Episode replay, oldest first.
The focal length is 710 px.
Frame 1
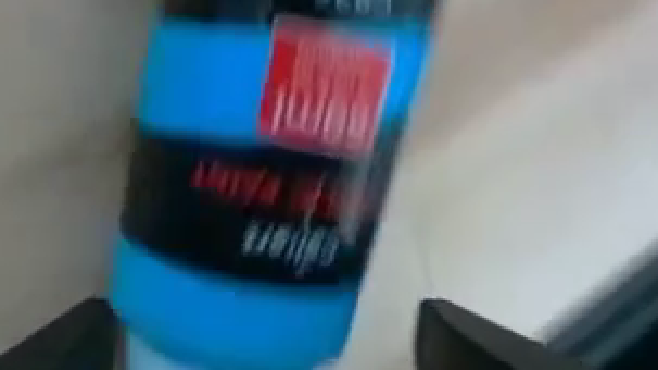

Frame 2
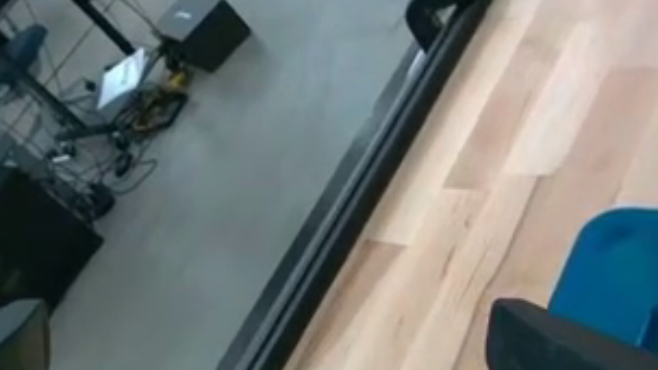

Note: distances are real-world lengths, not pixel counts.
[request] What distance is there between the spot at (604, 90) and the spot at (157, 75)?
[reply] about 3095 millimeters
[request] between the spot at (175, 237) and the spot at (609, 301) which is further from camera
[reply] the spot at (175, 237)
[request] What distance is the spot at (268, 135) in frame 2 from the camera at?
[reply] about 2698 millimeters
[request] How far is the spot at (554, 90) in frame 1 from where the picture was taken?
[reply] about 145 millimeters
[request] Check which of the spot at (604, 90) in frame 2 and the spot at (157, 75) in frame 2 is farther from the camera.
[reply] the spot at (157, 75) in frame 2
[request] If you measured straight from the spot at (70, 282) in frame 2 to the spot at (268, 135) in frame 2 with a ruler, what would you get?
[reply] about 1017 millimeters
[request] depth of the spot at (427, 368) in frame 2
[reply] about 461 millimeters
